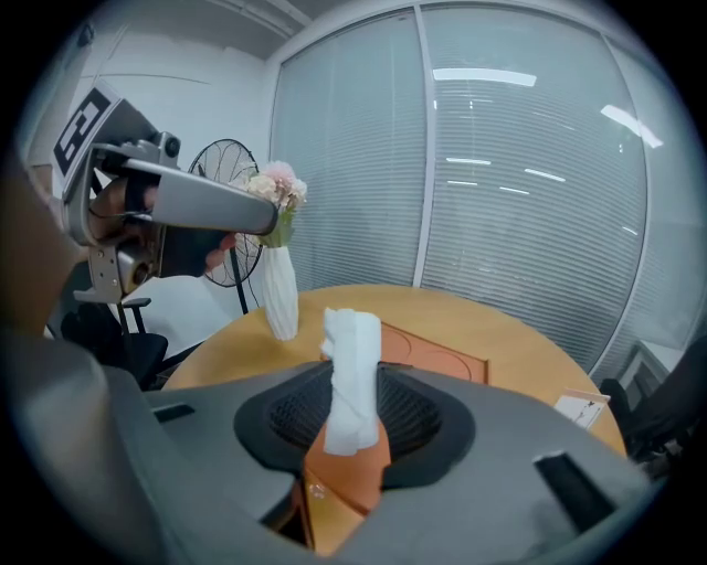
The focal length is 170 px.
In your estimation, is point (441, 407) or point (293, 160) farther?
point (293, 160)

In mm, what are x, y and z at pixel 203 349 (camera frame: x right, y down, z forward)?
(-364, 166, 307)

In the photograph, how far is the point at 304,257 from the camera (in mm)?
1138

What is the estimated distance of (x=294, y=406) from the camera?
0.065m

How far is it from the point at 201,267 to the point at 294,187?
0.649 ft

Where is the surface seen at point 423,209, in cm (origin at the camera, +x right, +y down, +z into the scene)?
(29.7, -30.5, 64.7)

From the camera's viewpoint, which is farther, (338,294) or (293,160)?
(293,160)

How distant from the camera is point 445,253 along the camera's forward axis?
659 mm

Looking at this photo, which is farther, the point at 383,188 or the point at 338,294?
the point at 383,188

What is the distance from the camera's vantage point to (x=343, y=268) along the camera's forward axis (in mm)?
974

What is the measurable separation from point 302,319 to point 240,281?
0.674 meters

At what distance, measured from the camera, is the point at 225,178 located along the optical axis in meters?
0.693

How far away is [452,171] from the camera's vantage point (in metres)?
0.548

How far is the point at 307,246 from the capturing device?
1.090 metres

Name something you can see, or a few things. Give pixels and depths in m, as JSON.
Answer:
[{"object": "orange box", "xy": [440, 356], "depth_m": 0.250}]

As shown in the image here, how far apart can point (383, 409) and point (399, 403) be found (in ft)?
0.078

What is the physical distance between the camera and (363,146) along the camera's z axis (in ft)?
2.308

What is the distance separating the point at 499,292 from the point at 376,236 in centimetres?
62.4
